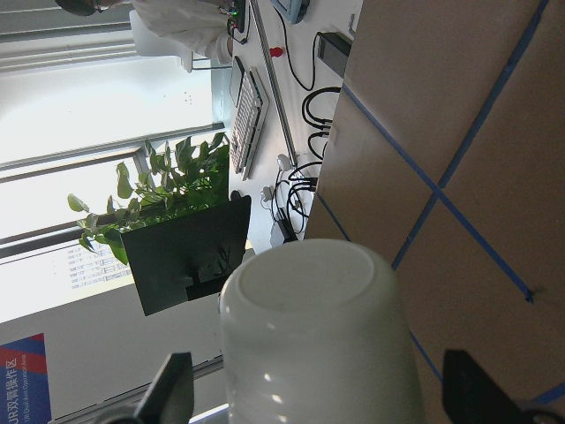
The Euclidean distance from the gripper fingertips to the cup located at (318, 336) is 22 mm.
